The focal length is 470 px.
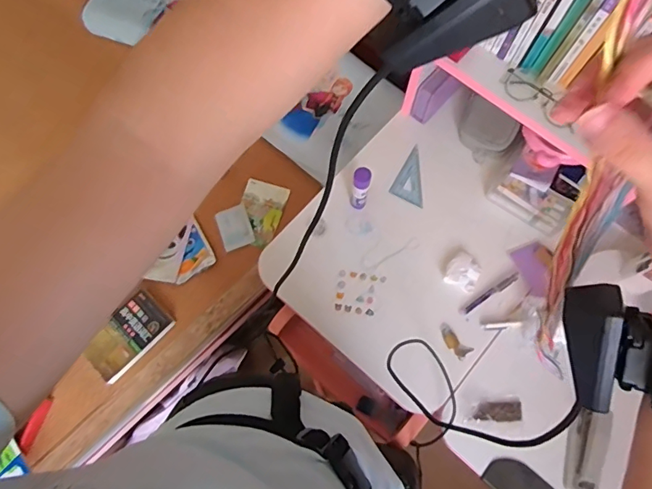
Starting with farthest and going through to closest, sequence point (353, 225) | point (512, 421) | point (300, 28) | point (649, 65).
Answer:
point (353, 225) → point (512, 421) → point (300, 28) → point (649, 65)

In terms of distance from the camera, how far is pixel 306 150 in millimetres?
1068

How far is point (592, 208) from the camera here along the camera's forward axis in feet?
0.87

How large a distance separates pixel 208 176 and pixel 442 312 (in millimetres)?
635

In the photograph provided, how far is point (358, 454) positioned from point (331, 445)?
3.8 centimetres

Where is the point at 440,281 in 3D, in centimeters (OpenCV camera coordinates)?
(20.1, 6.5, 83.1)

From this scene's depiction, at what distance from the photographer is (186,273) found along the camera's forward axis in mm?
1020

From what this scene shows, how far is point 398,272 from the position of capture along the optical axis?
0.84 meters

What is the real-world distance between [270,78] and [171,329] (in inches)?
34.01

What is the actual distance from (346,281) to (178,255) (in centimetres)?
40.3

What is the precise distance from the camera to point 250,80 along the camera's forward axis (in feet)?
0.76

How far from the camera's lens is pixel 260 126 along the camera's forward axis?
0.26 m

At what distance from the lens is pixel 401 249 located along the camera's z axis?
2.818 feet

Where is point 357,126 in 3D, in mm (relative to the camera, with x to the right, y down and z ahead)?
(72, -268, 1074)

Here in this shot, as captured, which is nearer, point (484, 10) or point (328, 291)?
point (484, 10)

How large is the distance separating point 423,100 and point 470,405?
55.3cm

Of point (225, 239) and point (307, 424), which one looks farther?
point (225, 239)

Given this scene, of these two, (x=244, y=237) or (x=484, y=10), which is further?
(x=244, y=237)

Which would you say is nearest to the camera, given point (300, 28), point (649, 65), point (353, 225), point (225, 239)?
point (649, 65)

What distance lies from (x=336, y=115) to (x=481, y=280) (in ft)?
1.62

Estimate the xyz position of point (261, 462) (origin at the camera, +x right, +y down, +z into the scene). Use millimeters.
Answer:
(-48, 163, 354)

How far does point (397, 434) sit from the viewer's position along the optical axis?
0.84 m

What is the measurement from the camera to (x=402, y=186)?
90.2cm
